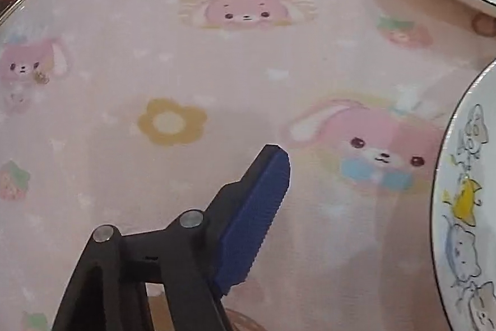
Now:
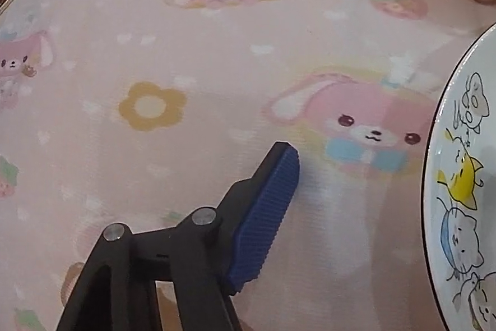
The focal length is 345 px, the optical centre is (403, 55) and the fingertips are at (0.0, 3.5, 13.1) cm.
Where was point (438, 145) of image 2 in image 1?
[444, 168]
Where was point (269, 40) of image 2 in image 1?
[285, 65]
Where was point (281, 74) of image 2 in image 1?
[296, 98]
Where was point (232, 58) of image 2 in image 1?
[249, 80]
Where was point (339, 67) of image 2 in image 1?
[351, 93]
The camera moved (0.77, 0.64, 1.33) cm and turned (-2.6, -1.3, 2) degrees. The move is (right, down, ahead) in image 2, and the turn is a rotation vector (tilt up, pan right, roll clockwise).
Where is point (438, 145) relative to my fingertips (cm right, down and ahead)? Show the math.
Match in image 1: (444, 168)
Lens distortion: too large to triangulate
Depth ≈ 10.3 cm
Right of the camera = (x - centre x) × depth / focal length = (438 - 403) × 10.3 / 345 = 1.0 cm
Down from the camera = (y - centre y) × depth / focal length = (145 - 55) × 10.3 / 345 = 2.7 cm
From the fingertips = (right, down, depth) - fingertips = (1.0, 2.7, 10.3) - (0.0, 3.5, 13.1) = (1.0, -0.8, -2.8) cm
If I closed now, would that point be between the fingertips? maybe
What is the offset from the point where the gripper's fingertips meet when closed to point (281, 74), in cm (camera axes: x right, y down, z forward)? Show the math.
Match in image 1: (296, 98)
Lens distortion: too large to triangulate
Depth ≈ 14.4 cm
Right of the camera ≈ -5.3 cm
Down from the camera ≈ 0.8 cm
From the fingertips = (right, down, depth) - fingertips = (-5.3, 0.8, 14.4) - (0.0, 3.5, 13.1) = (-5.3, -2.7, 1.3) cm
If I closed now, would that point be between the fingertips? no
